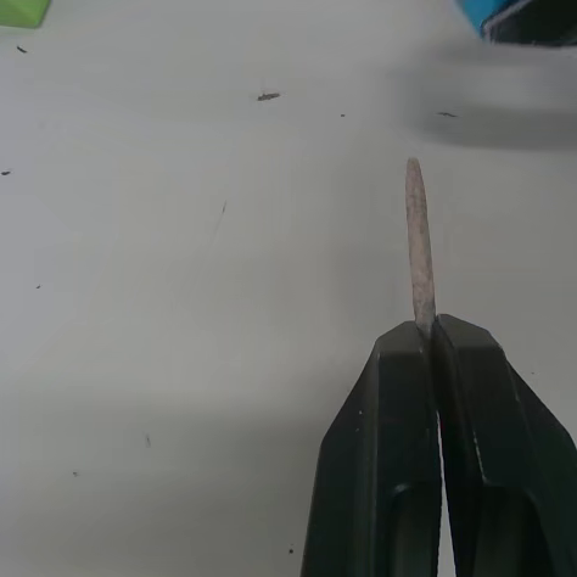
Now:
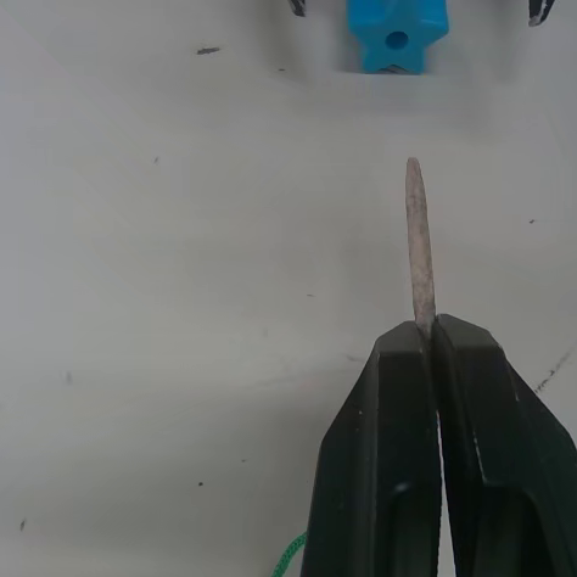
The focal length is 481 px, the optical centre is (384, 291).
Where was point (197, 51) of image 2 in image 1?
[258, 97]
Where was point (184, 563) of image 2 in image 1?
out of view
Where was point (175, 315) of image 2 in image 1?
[252, 372]
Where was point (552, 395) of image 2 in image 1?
out of view
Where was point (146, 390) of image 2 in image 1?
[227, 451]
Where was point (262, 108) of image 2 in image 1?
[325, 155]
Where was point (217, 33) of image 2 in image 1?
[275, 79]
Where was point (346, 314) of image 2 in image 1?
hidden
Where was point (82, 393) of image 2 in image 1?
[162, 457]
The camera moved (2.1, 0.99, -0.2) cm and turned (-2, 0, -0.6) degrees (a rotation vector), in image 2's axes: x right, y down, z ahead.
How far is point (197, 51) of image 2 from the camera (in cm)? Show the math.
Same point in image 1: (258, 97)
Lens distortion: small
Corrected for the turn = (258, 97) rotated by (2, 0, 0.6) degrees = (258, 76)
Disparity in x = 258 - 197 = 61 px
Pixels from centre = 258 - 384 = -126 px
Depth = (focal length · move right - pixels from centre · move ahead) / disparity = (481 · 2.1 - (-126) · (-0.2)) / 61 = (1010.1 - 25.2) / 61 = 984.9 / 61 = 16.1 cm
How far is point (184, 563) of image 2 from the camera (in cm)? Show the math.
Same point in image 1: out of view, so can't triangulate
Depth by eye ≈ 10.6 cm
